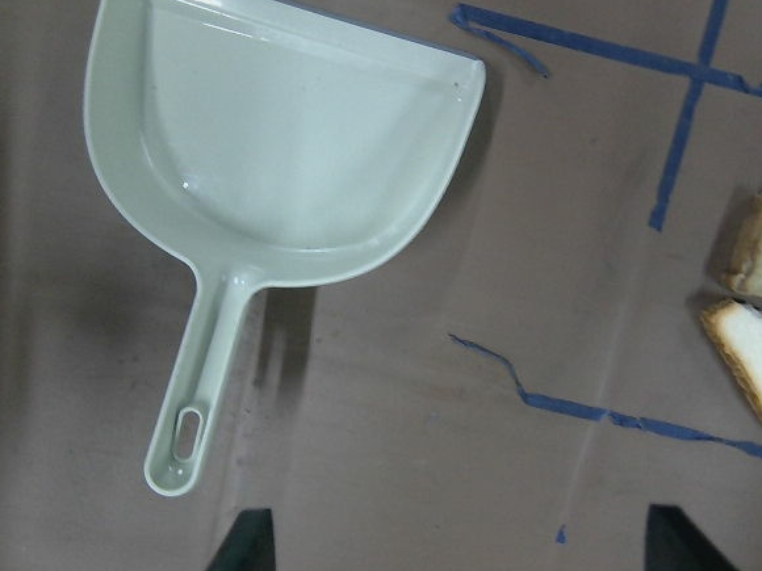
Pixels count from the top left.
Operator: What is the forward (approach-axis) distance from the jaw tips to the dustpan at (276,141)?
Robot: 25.8 centimetres forward.
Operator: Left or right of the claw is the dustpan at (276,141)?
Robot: Left for the dustpan at (276,141).
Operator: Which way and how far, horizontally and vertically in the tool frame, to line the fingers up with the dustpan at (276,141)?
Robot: You'd move 10.2 centimetres left and 13.6 centimetres up.
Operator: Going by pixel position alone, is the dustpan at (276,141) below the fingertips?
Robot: No.
